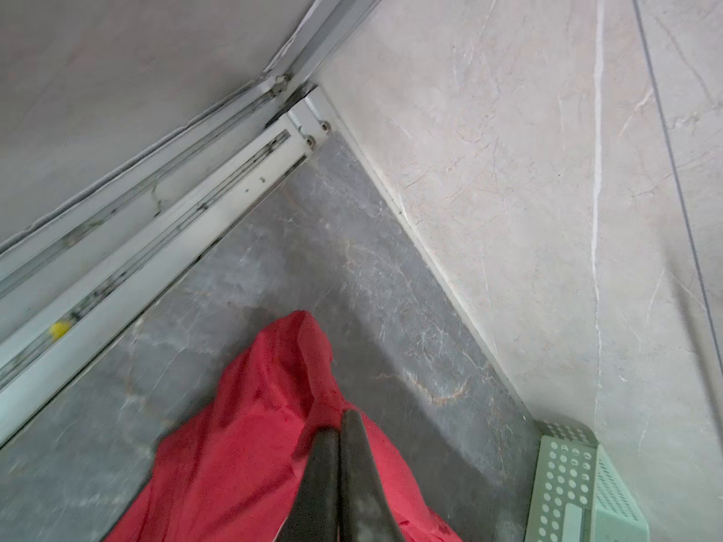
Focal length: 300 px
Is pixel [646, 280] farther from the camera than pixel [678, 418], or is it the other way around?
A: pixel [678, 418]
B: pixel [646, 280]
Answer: A: pixel [678, 418]
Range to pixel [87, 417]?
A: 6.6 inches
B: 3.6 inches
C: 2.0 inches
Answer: A: 6.6 inches
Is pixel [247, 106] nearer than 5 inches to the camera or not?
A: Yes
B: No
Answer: B: No
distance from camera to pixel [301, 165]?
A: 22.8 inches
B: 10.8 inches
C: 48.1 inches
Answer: B: 10.8 inches
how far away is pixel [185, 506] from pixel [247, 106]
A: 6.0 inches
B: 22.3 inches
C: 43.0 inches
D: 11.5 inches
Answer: D: 11.5 inches
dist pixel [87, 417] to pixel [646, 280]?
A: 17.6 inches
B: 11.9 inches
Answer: A: 17.6 inches
